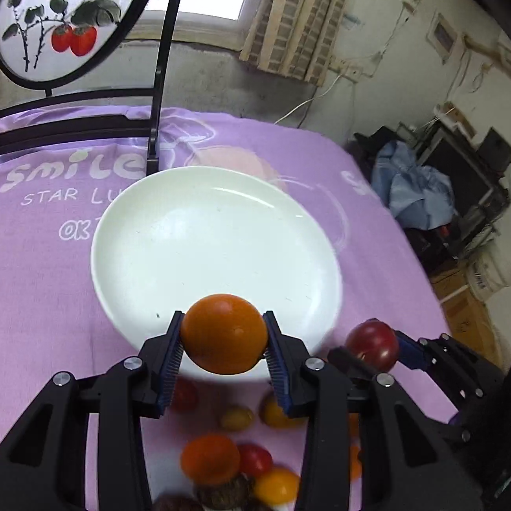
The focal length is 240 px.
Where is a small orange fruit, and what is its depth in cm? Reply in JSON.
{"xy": [223, 329], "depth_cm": 9.4}
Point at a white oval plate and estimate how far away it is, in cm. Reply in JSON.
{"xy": [186, 235], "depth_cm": 26.3}
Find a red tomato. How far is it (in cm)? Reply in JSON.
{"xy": [256, 460], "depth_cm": 13.2}
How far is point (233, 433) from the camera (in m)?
0.163
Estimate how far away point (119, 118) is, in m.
0.295
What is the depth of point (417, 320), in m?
0.271
